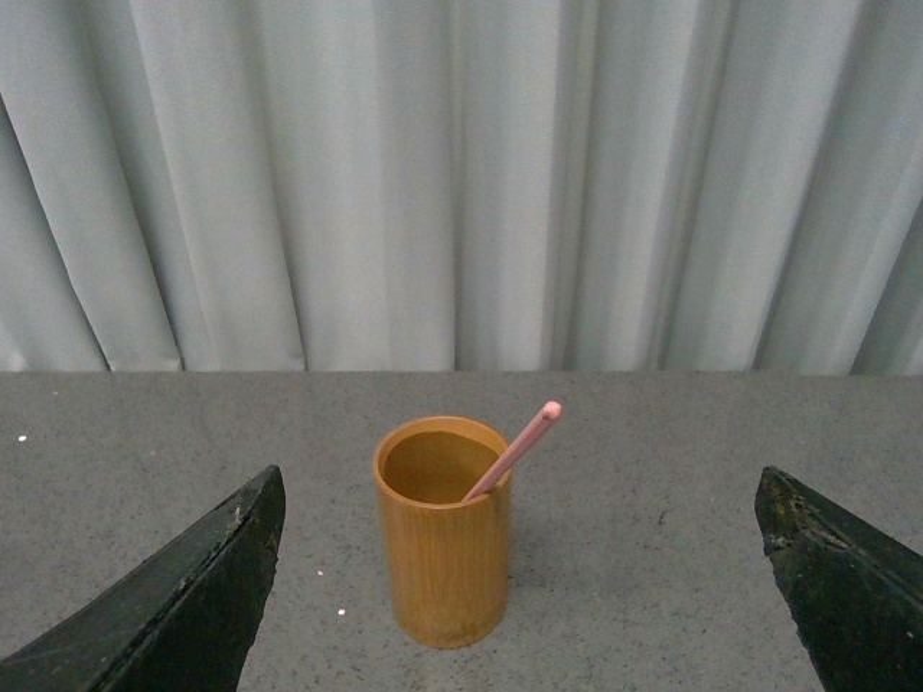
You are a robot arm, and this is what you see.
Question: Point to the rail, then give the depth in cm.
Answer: The camera can't see the rail from here.

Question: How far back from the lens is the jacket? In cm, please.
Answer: I don't see the jacket anywhere in the frame.

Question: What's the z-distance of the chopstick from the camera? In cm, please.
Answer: The camera is 27.5 centimetres from the chopstick.

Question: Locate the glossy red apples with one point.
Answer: I can't tell, because I don't see any glossy red apples.

